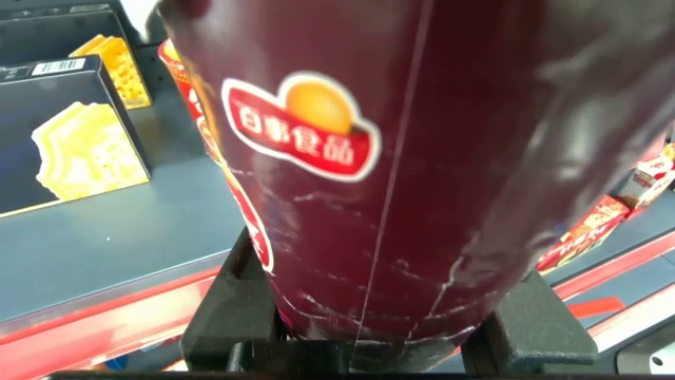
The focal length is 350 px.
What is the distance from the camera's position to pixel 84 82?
0.23m

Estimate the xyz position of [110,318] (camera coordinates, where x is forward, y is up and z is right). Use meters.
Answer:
(0.226, -0.082, -0.151)

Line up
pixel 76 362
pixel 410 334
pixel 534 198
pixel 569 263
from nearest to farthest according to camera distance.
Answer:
pixel 534 198, pixel 410 334, pixel 76 362, pixel 569 263

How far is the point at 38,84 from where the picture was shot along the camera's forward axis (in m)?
0.23

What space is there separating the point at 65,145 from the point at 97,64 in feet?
0.22

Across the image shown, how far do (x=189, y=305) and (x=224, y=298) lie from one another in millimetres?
196

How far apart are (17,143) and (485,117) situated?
322 mm

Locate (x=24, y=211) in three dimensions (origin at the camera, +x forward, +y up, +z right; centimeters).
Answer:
(27.7, -1.4, -25.5)

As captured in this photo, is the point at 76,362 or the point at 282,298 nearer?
the point at 282,298

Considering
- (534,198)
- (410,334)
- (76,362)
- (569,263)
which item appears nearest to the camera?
(534,198)

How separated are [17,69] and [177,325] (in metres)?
0.21

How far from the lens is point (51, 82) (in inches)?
8.97

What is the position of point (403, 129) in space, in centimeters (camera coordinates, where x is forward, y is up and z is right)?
(3.4, 0.6, 0.6)

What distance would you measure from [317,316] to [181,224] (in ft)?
0.80

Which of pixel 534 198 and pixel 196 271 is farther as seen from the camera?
pixel 196 271

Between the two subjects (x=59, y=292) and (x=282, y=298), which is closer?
(x=282, y=298)

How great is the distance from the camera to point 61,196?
11.04 inches

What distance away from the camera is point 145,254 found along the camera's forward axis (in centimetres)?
25.3

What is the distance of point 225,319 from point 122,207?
0.27 m

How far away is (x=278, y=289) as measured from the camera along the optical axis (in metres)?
0.07

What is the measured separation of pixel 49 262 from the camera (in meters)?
0.25

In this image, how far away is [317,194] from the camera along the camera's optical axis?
4.2cm

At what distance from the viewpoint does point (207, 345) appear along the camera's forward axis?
0.212ft
